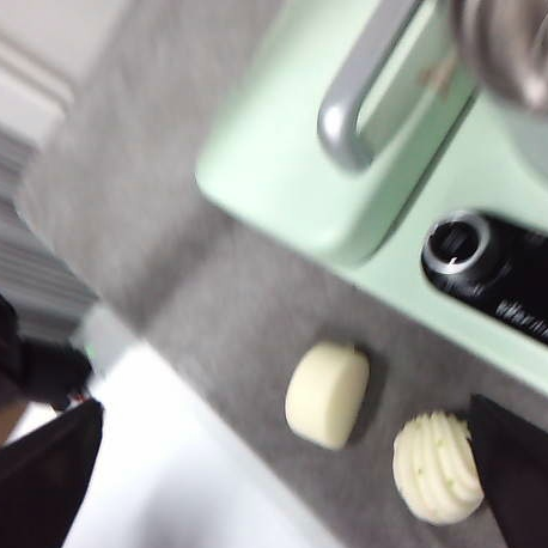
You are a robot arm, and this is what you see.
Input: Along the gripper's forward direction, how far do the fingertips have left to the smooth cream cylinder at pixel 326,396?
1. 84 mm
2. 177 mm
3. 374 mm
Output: 2
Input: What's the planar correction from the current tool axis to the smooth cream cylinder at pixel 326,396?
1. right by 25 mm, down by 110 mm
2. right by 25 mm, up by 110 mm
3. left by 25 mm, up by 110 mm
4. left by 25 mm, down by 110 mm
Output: 1
